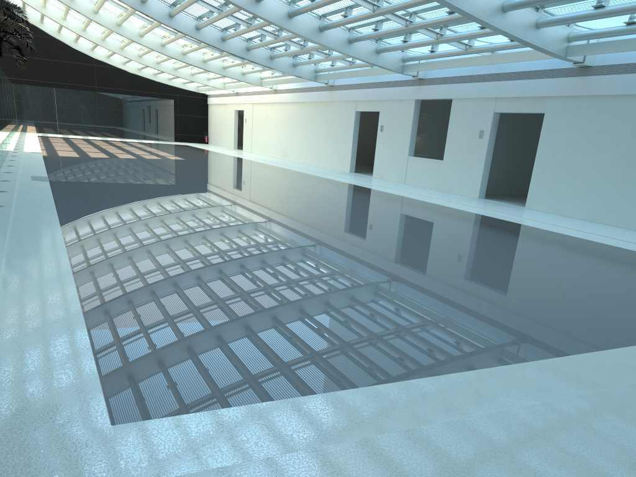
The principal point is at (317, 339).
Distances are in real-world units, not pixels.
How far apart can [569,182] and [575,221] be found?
47.7 inches

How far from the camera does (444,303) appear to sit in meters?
5.24

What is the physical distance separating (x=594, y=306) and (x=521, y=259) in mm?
2173

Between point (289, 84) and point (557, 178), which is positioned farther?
point (289, 84)

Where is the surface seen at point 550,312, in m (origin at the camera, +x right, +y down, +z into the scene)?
(2.24, -0.26, 5.22)

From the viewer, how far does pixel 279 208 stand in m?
10.5

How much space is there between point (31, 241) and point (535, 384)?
222 inches

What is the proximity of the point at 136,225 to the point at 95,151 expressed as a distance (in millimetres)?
16762

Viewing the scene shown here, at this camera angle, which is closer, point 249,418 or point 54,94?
point 249,418

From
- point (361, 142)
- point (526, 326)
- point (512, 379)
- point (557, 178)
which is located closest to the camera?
point (512, 379)

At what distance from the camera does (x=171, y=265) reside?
5786 mm

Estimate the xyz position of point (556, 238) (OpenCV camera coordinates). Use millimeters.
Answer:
(4307, -1823, 9766)

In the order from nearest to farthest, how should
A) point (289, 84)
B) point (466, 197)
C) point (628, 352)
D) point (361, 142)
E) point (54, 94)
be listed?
point (628, 352)
point (466, 197)
point (289, 84)
point (361, 142)
point (54, 94)

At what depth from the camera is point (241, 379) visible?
3.32 metres

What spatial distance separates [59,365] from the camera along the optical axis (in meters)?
3.28

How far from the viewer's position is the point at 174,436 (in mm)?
2645

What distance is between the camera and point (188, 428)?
107 inches

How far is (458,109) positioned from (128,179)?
9.44 metres

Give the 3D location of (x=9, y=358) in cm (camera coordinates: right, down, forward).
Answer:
(-187, 12, 329)

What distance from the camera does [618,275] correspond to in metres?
7.12

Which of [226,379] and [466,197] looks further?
[466,197]

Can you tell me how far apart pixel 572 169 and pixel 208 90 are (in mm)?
28077

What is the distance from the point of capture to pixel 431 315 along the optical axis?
4.85 m
